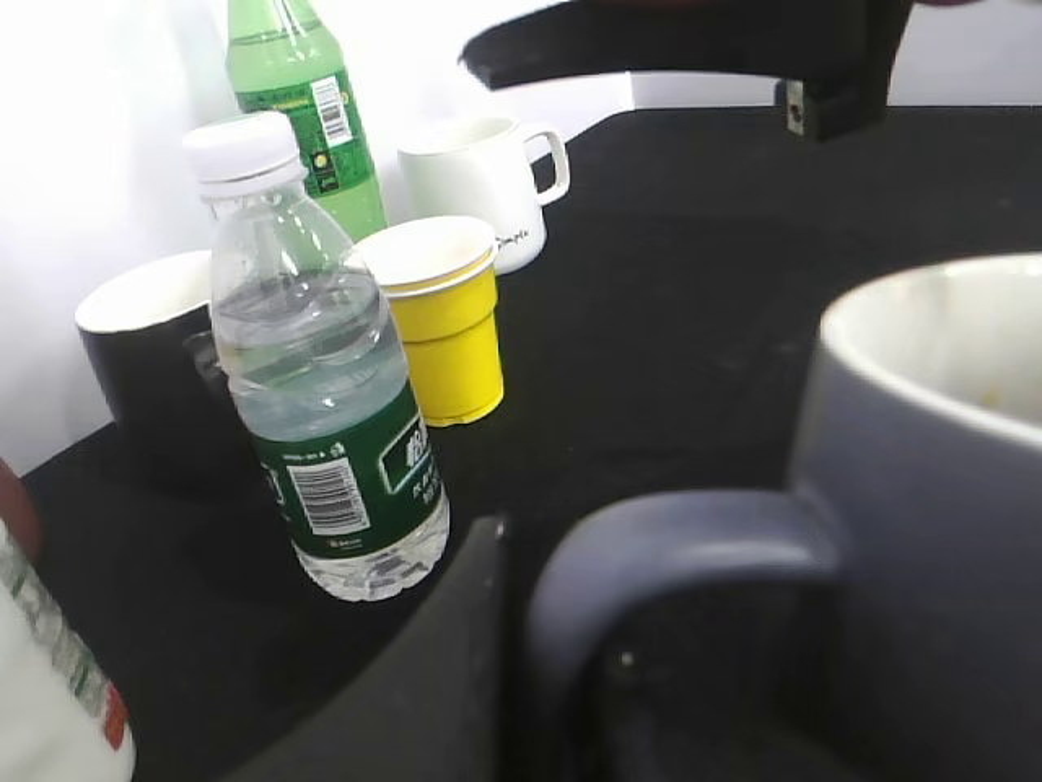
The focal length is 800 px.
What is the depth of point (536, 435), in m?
0.368
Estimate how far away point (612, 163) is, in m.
0.688
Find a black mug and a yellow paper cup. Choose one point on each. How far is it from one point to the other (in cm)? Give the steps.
Black mug: pixel (147, 359), depth: about 34.3 cm
Yellow paper cup: pixel (440, 318), depth: about 35.8 cm
Gap across the image: about 12.4 cm
Depth gap = 35.8 - 34.3 = 1.5 cm
Straight-line distance = sqrt(gap across the image^2 + depth gap^2) = sqrt(12.4^2 + 1.5^2) = 12.5 cm
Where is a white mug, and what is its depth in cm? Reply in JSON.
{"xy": [481, 186], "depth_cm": 52.2}
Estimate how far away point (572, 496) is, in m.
0.326
